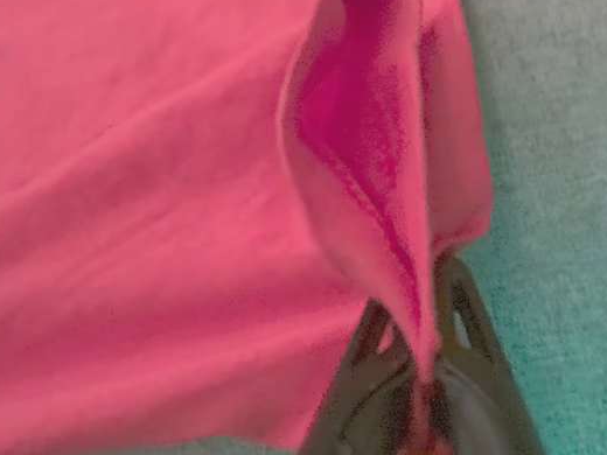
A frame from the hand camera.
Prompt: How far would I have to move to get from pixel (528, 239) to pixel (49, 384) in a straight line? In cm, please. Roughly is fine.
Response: 11 cm

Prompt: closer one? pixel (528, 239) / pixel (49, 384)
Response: Pixel (528, 239)

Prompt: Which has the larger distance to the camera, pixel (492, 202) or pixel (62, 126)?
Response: Pixel (62, 126)

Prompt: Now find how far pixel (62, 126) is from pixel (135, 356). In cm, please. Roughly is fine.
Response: 6 cm

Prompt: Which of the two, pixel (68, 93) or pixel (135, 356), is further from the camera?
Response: Pixel (68, 93)

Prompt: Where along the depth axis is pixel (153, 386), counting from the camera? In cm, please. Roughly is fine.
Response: 13 cm

